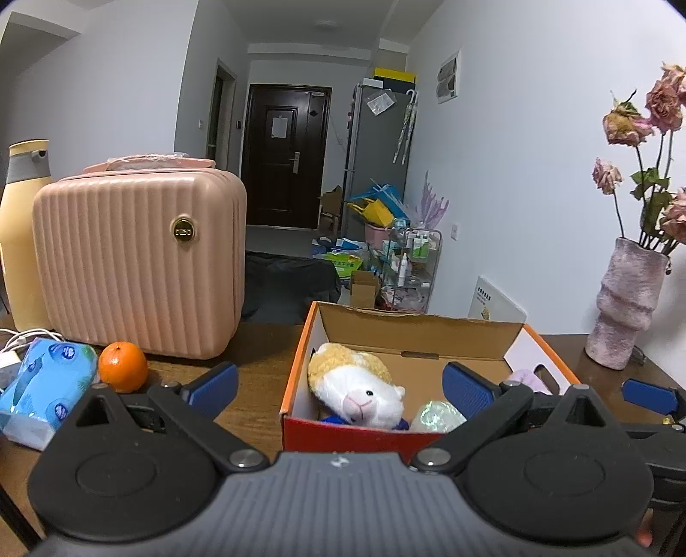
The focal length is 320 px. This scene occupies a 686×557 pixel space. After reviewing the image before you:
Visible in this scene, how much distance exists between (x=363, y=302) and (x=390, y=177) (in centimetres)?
136.2

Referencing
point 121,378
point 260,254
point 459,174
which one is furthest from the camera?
point 459,174

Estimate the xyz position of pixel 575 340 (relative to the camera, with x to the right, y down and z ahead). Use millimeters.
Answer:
(503, 117, 549)

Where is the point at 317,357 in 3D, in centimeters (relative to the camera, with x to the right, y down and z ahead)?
(-2.4, 7.2, 31.8)

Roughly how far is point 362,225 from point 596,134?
2.255 meters

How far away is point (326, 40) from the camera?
329.4 cm

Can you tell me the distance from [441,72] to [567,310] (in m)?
1.924

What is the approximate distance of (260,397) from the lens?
347 millimetres

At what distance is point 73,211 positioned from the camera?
0.278 metres

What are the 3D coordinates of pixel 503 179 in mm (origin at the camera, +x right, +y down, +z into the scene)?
(737, -488, 1271)

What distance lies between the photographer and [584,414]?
7.4 centimetres

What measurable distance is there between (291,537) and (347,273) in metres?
2.528

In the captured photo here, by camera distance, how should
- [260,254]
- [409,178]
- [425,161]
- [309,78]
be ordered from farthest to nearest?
[309,78] → [409,178] → [425,161] → [260,254]

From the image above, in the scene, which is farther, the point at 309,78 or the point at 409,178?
the point at 309,78

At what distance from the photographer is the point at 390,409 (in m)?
0.257

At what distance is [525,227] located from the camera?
3.646ft

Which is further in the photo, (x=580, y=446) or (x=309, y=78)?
(x=309, y=78)

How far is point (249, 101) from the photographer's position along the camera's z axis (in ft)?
12.971

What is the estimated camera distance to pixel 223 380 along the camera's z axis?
0.399 feet

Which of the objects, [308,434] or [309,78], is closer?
[308,434]

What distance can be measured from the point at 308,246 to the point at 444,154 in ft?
7.358

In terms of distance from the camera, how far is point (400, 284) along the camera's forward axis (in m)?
2.077

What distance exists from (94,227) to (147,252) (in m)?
0.081
